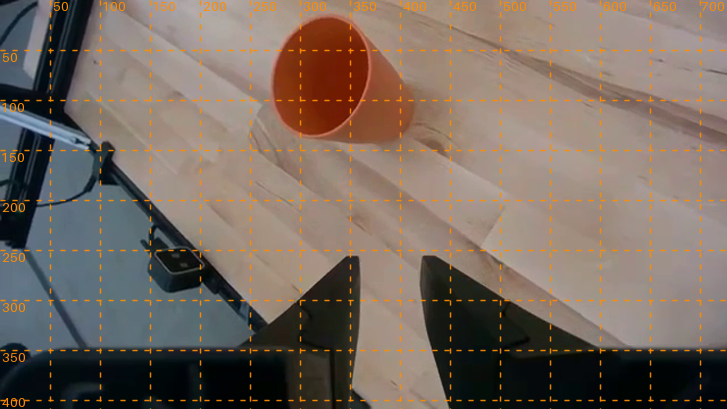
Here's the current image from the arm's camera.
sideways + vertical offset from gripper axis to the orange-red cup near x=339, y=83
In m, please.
0.027 metres to the left and 0.045 metres up should do it.
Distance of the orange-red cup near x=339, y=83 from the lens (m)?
I'd say 0.302 metres.
